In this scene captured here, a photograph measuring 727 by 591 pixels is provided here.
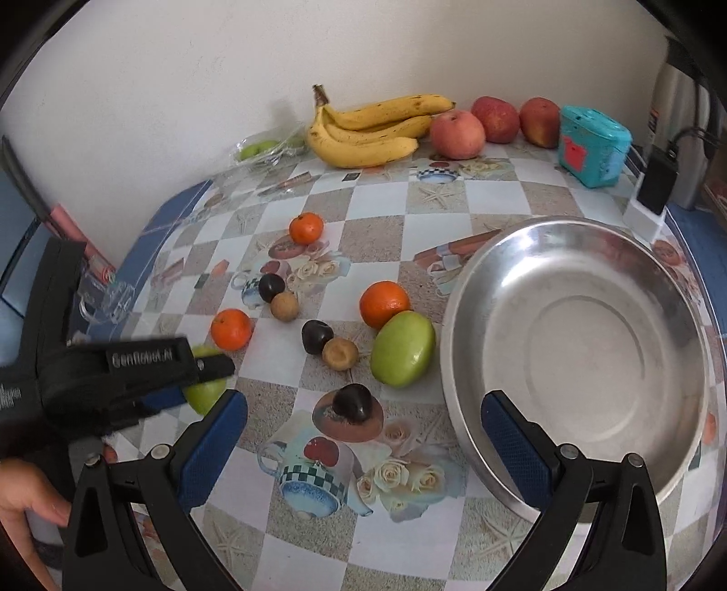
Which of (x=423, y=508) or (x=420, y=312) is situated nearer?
(x=423, y=508)

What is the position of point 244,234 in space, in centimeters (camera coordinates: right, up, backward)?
(-15.7, 10.4, -34.0)

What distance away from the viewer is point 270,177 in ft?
1.378

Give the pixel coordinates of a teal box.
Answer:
(590, 145)

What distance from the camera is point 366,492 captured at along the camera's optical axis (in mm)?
152

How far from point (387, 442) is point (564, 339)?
0.479 ft

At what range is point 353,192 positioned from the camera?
313 millimetres

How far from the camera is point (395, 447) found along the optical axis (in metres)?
0.165

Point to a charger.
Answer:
(656, 183)

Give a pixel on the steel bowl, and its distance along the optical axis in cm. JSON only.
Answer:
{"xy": [590, 254], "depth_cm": 17.5}

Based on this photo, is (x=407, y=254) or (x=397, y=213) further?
(x=397, y=213)

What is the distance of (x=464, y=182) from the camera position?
272mm

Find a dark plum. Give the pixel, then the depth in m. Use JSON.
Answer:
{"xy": [352, 402], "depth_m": 0.172}

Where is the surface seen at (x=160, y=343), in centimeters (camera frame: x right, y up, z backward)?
(-9.4, -1.4, -10.4)

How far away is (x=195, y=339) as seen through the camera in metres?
0.270

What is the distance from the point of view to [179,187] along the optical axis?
585mm

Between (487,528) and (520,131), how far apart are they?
1.611ft

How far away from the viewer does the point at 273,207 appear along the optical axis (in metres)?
0.352

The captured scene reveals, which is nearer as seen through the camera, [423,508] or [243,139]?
[423,508]

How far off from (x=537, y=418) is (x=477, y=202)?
8.27 inches

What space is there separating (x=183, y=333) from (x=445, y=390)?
11.50 inches
